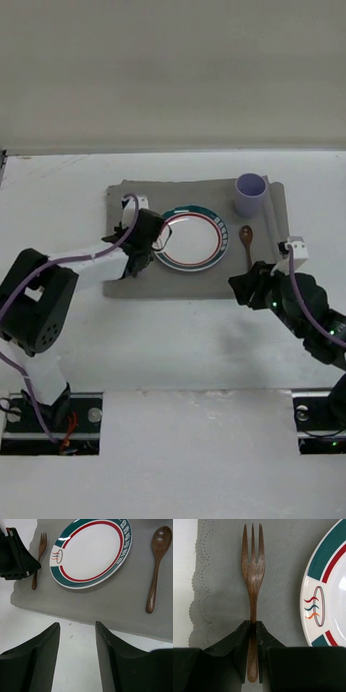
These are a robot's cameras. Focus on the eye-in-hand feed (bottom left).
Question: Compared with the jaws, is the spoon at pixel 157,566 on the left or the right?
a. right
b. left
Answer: a

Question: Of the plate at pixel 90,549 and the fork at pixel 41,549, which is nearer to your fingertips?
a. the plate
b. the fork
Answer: a

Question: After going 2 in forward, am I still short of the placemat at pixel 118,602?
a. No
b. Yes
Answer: b

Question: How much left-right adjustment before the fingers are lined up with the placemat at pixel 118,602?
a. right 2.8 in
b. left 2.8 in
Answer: a

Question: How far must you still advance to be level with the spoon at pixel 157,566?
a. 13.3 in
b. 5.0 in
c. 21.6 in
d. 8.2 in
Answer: b

